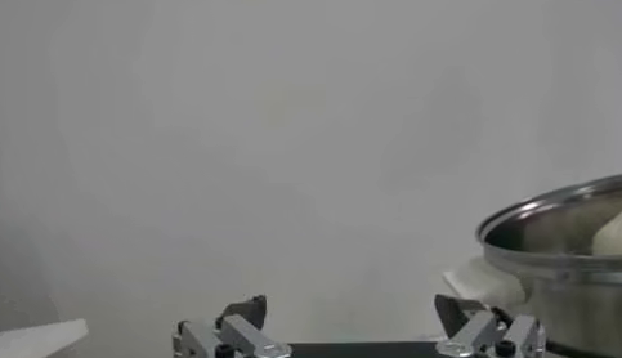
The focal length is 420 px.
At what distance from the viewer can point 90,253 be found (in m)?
0.74

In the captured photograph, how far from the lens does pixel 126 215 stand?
0.72m

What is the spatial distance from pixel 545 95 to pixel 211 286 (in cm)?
62.0

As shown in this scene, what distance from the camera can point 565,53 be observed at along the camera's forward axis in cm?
63.6

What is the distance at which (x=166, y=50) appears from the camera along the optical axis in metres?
0.70

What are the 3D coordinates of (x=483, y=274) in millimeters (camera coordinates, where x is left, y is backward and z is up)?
(-143, -338, -79)

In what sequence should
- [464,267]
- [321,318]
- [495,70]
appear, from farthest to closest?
[321,318] → [495,70] → [464,267]

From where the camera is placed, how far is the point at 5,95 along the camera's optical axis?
28.84 inches

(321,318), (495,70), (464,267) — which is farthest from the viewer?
(321,318)

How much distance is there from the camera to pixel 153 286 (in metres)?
0.73

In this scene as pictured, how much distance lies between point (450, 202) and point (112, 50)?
59.7 cm

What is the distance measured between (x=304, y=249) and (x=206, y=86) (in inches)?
12.05

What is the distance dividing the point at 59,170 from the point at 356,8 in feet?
1.83

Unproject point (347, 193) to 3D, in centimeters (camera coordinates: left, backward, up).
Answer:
(-5.9, -68.5, -2.5)

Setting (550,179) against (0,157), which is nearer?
(550,179)

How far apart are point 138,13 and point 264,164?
312 mm

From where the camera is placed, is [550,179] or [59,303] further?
[59,303]

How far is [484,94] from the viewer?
25.72 inches

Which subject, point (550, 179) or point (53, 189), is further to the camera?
point (53, 189)

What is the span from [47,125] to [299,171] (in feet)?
1.41

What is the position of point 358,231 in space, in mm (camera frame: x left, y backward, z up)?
(-79, -688, -86)

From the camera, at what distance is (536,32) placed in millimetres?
639

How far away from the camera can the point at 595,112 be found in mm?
637
